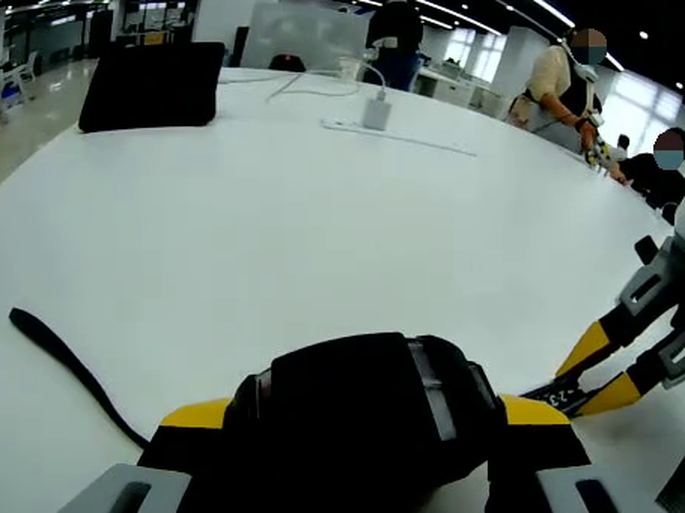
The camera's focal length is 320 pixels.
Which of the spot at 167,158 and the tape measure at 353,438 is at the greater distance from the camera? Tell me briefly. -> Farther: the spot at 167,158
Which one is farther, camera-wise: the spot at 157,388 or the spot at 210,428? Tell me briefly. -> My answer is the spot at 157,388.
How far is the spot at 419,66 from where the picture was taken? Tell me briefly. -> Depth: 2.50 m.
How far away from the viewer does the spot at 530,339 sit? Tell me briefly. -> The spot at 530,339 sits about 0.21 m away.
